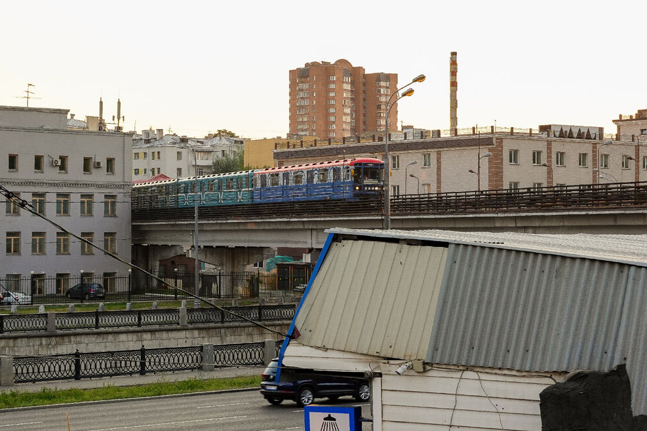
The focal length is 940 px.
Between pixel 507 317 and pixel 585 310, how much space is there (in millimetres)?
822

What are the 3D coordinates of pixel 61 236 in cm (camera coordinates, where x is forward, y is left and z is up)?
(6837, 1915, -156)

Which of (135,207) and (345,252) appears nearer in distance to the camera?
(345,252)

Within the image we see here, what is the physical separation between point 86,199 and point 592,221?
4276 cm

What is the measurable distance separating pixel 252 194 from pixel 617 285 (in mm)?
53812

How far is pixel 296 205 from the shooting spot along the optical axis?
57414mm

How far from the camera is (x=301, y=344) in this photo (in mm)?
10908

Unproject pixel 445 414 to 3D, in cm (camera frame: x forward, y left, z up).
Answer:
(1026, -133, -217)

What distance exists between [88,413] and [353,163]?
1217 inches

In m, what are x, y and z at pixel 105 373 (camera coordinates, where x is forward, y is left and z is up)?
(32.97, 7.67, -5.58)

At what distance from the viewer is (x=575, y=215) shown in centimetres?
3929

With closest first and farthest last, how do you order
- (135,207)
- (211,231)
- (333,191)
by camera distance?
(333,191)
(211,231)
(135,207)

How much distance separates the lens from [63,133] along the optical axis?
69123 mm

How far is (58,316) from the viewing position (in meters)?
40.8

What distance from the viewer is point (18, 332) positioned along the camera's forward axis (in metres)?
39.1

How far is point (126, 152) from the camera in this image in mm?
72143

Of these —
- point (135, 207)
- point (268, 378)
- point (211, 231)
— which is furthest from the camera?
point (135, 207)

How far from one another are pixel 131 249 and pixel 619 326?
68735 mm

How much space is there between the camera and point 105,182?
233 feet

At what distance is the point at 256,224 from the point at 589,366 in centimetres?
5045

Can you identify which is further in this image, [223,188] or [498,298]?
[223,188]

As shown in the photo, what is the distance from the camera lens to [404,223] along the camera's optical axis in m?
49.3

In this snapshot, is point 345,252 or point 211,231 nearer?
point 345,252
